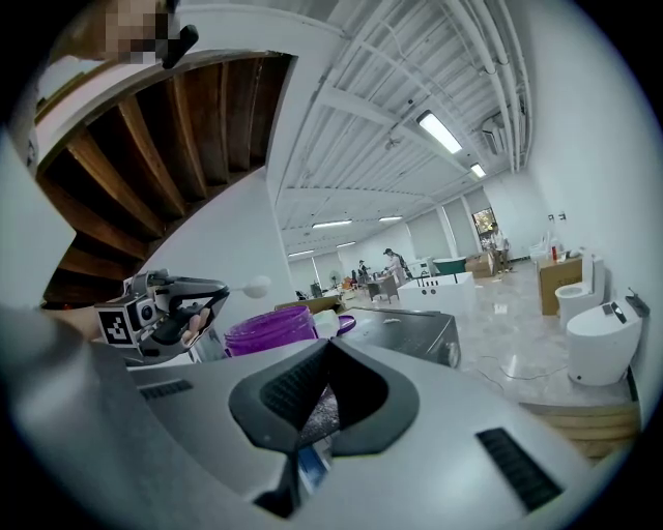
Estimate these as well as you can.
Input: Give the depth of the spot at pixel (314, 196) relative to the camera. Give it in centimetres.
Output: Approx. 271.0 cm.
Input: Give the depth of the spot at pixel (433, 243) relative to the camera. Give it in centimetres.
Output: Approx. 448.4 cm.
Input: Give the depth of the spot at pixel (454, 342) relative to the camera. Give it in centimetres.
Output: Approx. 33.6 cm.
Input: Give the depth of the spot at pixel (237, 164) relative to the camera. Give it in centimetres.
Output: Approx. 133.0 cm.
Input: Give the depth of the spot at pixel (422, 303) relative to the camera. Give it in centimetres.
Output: Approx. 276.1 cm.
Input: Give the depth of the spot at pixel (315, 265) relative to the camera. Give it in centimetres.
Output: Approx. 487.2 cm.
